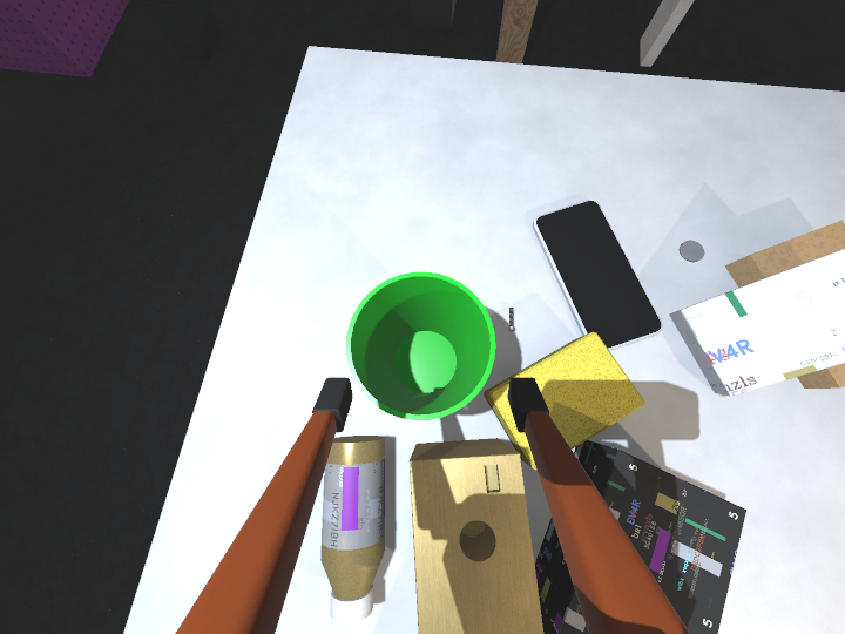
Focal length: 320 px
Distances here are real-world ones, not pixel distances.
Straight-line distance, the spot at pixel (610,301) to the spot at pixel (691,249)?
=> 10.1 centimeters.
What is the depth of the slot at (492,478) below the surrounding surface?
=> 0.6 centimeters.
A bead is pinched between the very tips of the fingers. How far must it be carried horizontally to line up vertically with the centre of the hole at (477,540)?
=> 9.1 centimeters.
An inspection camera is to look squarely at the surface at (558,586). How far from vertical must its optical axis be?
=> 90 deg.
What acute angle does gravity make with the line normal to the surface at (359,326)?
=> 82 deg.
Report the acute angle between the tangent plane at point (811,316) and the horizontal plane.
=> 19 deg.
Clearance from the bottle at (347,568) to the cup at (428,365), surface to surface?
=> 3.7 centimeters.
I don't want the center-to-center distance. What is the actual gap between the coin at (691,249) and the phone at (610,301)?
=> 5.3 centimeters.
